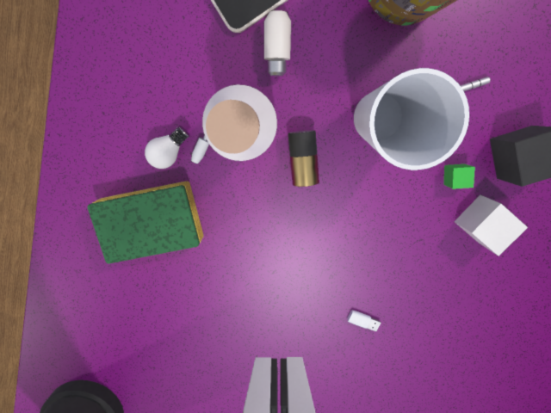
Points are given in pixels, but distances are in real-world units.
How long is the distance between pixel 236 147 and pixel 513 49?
11.72 inches

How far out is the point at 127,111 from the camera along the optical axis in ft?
1.19

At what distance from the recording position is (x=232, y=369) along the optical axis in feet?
1.43

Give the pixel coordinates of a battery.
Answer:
(304,157)

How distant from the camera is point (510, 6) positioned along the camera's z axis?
34.2 cm

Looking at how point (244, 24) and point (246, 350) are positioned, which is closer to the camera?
point (244, 24)

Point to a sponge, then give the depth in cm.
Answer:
(146, 222), 36.3 cm

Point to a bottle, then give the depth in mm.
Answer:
(239, 122), 214 mm

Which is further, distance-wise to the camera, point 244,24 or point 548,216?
point 548,216

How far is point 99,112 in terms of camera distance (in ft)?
1.19

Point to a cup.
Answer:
(414, 119)

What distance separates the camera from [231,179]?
1.249 feet

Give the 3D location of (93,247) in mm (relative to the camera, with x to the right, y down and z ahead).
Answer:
(-190, 43, 398)

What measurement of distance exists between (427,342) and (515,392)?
128 mm

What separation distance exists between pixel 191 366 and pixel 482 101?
0.41m

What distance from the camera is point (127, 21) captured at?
34.4cm

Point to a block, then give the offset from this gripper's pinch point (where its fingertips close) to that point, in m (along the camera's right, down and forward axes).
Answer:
(459, 175), offset (0.173, -0.080, 0.249)

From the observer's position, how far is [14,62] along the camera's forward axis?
1122 mm

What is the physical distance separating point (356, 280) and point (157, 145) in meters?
0.24

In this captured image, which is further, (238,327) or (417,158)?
(238,327)

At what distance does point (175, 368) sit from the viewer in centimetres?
43.5

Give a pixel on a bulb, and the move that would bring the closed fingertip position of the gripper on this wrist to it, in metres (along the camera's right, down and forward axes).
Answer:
[165, 148], offset (-0.101, -0.104, 0.236)

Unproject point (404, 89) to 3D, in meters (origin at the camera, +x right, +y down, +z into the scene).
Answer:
(0.108, -0.098, 0.320)
